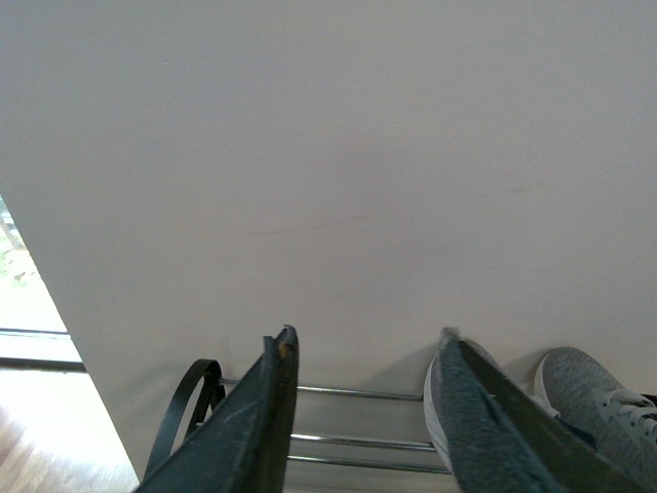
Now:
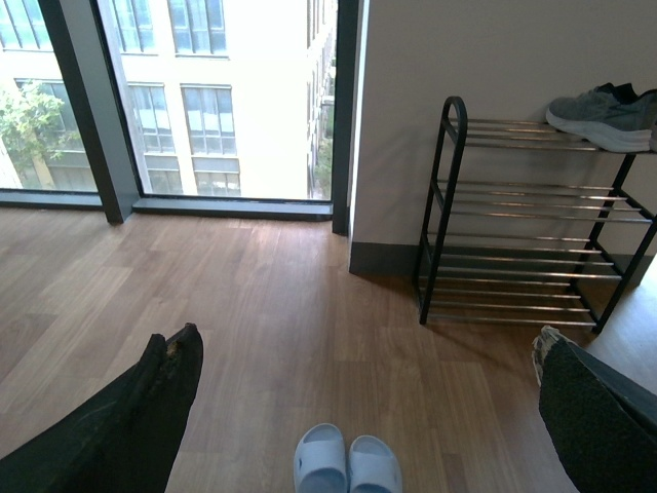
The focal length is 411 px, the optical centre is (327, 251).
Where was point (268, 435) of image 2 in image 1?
out of view
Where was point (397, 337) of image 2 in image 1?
hidden
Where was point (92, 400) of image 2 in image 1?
on the gripper
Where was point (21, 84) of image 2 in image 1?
out of view
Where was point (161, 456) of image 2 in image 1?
on the gripper
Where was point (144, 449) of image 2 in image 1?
on the gripper
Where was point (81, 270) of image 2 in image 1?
hidden
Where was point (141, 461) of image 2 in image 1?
on the gripper
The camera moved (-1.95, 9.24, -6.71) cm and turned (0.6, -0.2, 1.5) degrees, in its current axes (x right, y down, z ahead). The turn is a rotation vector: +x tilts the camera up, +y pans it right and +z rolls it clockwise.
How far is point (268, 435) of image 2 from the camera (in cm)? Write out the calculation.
Match in image 1: out of view, so can't triangulate
Estimated depth ≈ 70.9 cm
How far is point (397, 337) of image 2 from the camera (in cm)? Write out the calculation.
Match in image 1: hidden, so can't triangulate
Estimated depth ≈ 89.9 cm
